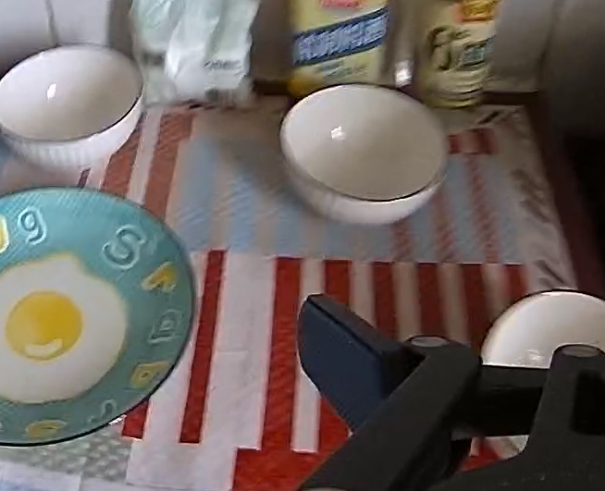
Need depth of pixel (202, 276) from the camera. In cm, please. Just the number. 46.7
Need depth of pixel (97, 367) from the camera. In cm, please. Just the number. 41.4
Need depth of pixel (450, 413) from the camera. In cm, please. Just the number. 8.4
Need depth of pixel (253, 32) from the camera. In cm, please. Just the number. 55.6
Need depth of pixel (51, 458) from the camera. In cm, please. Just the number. 37.7
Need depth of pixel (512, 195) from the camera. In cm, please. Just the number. 53.1
